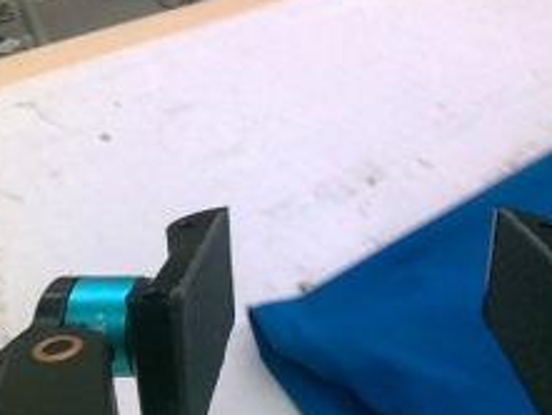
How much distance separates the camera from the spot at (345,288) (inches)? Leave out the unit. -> 8.7
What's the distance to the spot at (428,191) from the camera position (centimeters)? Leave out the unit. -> 26.6
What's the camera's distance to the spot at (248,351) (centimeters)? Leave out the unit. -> 20.4
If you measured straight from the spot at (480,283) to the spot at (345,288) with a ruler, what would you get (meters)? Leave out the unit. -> 0.056
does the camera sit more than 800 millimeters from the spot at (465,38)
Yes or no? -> no
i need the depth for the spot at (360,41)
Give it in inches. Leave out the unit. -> 15.2
